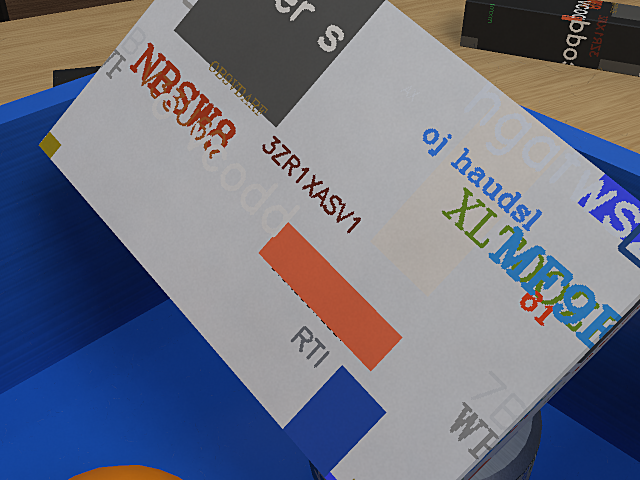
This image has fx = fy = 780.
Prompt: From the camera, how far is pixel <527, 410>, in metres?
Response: ~0.186 meters

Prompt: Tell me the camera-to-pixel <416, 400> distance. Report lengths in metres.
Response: ~0.195 meters

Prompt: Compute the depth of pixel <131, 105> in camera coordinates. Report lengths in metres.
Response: ~0.240 meters

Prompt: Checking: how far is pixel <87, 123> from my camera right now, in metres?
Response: ~0.245 meters

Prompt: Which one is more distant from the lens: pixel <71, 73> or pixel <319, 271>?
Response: pixel <71, 73>

